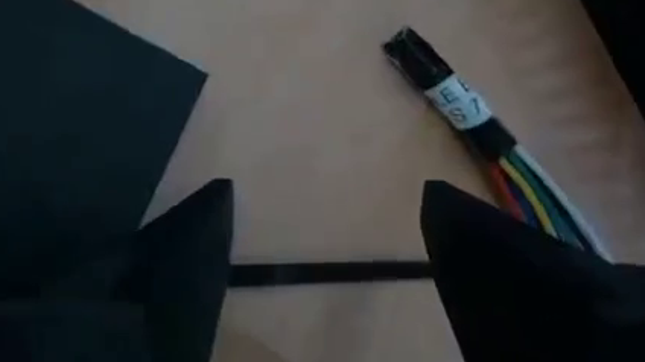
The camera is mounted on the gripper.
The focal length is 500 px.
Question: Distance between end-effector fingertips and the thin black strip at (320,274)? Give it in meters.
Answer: 0.017 m

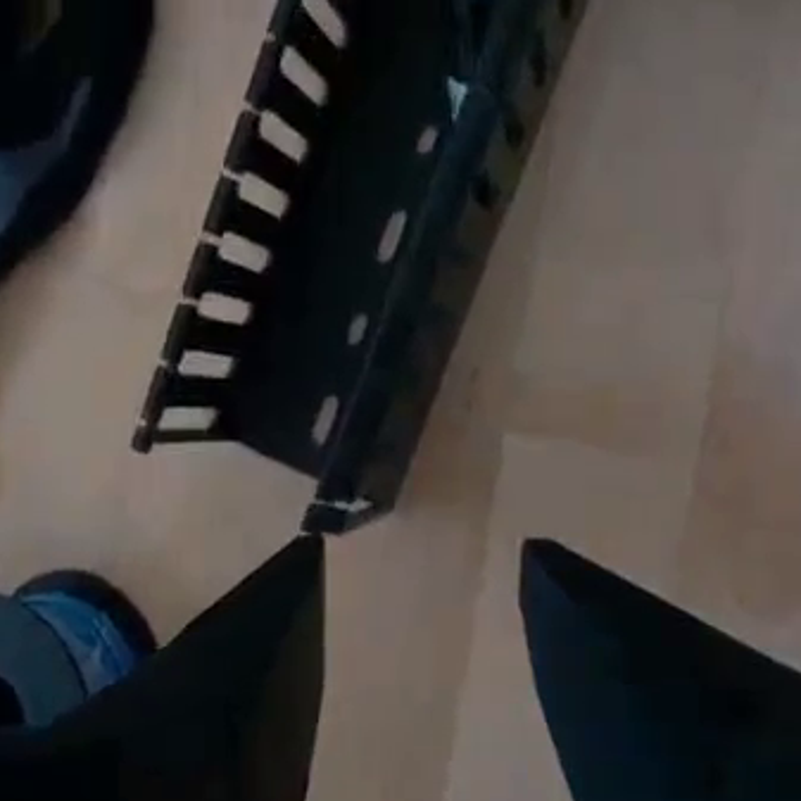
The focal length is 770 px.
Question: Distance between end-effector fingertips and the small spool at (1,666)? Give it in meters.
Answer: 0.149 m

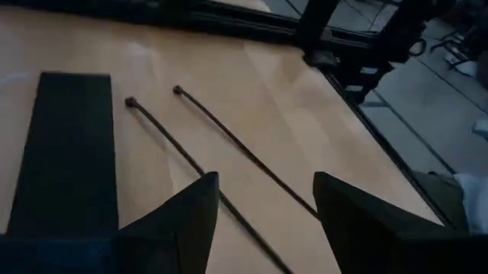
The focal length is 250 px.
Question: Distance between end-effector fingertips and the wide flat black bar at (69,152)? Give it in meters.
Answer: 0.143 m

